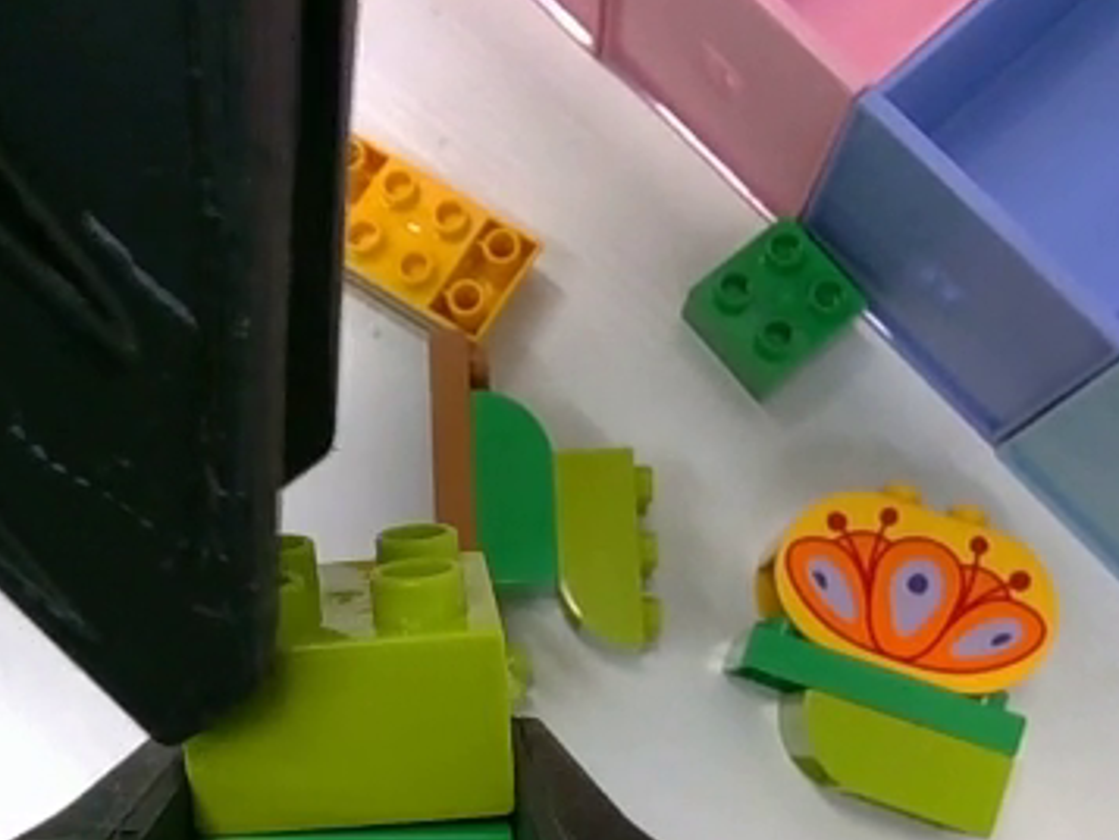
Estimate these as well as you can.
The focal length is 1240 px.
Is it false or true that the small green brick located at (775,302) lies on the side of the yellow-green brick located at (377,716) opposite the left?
True.
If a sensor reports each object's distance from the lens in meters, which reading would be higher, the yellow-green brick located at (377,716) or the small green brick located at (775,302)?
The small green brick.
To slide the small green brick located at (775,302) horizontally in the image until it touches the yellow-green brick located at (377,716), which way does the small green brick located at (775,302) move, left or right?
Left.
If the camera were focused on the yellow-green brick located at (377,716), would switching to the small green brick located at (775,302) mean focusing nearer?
No.
